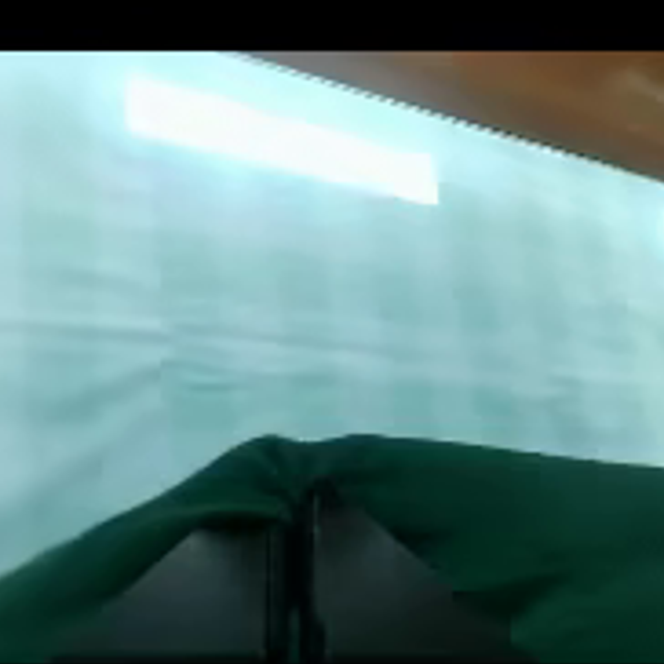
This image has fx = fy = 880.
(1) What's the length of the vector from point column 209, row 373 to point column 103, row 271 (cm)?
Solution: Approx. 7.9 cm
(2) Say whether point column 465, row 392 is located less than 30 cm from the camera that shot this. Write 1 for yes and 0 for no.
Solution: 0
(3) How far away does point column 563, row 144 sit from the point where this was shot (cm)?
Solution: Approx. 75.3 cm
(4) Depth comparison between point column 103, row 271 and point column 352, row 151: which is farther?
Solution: Point column 352, row 151
